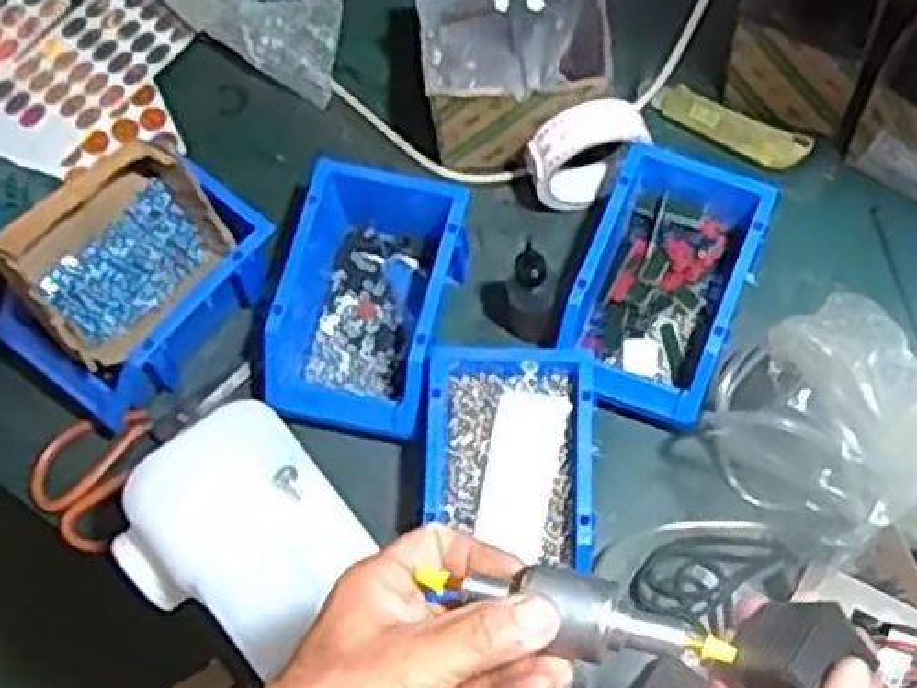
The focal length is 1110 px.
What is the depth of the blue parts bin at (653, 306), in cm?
81.5
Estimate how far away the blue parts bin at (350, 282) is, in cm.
81.3
